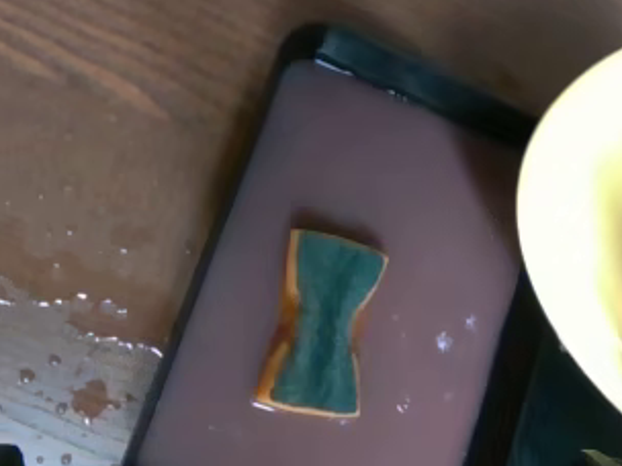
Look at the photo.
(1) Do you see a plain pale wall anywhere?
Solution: nope
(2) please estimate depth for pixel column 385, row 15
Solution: around 0.404 m
